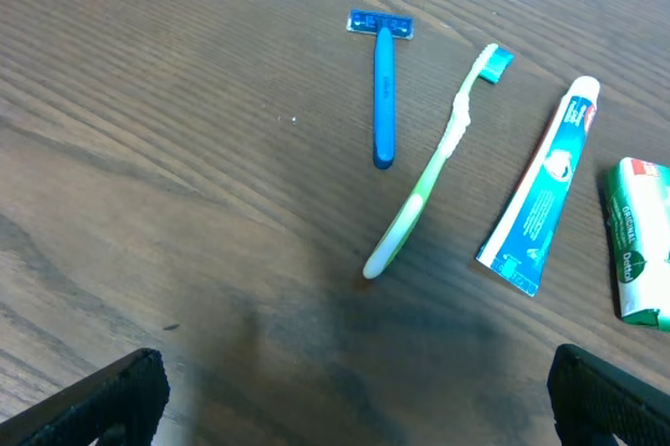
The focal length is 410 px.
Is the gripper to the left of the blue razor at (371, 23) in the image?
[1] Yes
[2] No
1
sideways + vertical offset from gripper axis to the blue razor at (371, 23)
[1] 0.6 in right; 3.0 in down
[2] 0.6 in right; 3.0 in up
2
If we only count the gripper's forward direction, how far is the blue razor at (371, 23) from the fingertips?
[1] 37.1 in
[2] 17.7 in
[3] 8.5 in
3
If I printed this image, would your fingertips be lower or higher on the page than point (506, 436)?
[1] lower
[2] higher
2
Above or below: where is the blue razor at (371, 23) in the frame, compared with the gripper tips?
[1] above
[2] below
1
